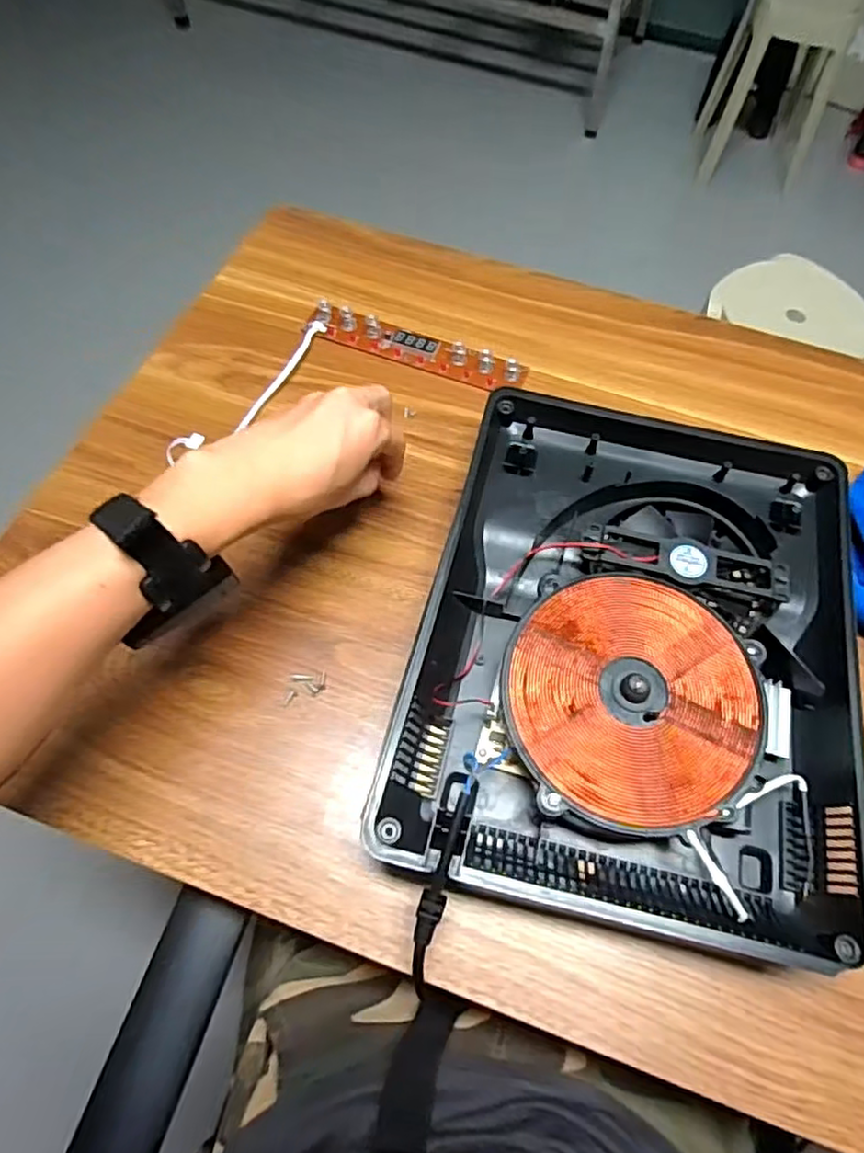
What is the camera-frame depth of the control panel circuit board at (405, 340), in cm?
58.8
